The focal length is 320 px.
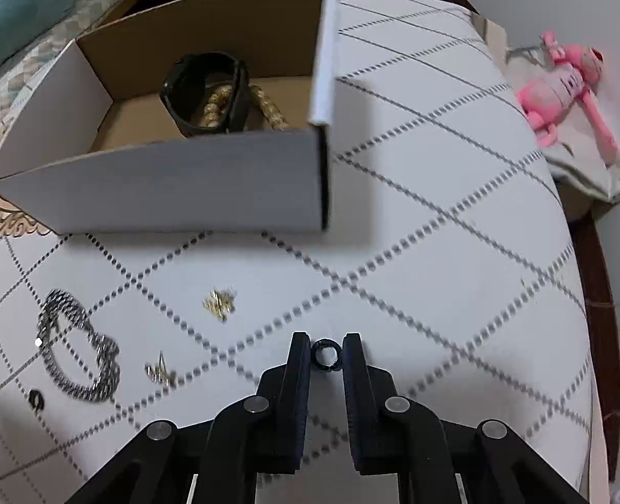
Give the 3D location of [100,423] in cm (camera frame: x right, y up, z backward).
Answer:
(-10.8, -8.5, -11.7)

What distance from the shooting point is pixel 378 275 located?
0.448 feet

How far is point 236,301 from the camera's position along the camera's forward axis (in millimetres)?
136

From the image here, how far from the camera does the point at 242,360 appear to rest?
12.7 centimetres

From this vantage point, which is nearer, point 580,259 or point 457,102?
point 457,102

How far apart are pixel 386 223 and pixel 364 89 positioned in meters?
0.10

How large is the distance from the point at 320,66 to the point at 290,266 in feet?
0.28

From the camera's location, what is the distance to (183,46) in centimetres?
15.7

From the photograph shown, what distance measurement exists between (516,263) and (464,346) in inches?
2.00

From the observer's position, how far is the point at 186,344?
13.0 centimetres

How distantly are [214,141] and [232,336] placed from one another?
0.08 m

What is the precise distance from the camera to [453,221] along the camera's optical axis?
143mm

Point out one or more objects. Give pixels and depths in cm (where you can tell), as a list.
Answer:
- black bangle [205,92]
- open white cardboard box [184,185]: 10.9 cm
- pink plush toy [565,87]: 41.5 cm
- gold chain [271,110]
- silver chain bracelet [76,350]
- small black ring [325,355]

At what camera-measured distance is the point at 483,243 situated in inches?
5.44

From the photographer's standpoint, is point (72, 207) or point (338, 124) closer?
point (72, 207)

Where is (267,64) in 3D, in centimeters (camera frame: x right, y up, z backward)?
(-2.8, 11.8, -17.4)

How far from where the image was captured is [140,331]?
134 millimetres

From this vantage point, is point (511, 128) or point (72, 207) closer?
point (72, 207)
